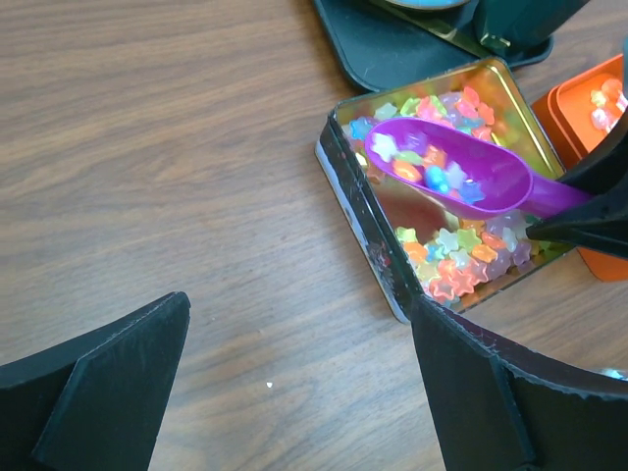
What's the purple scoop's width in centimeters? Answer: about 5.9 cm
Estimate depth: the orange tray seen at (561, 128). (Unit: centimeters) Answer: about 32.2 cm
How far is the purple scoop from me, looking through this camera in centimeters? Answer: about 27.4 cm
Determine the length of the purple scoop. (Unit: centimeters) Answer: about 15.1 cm
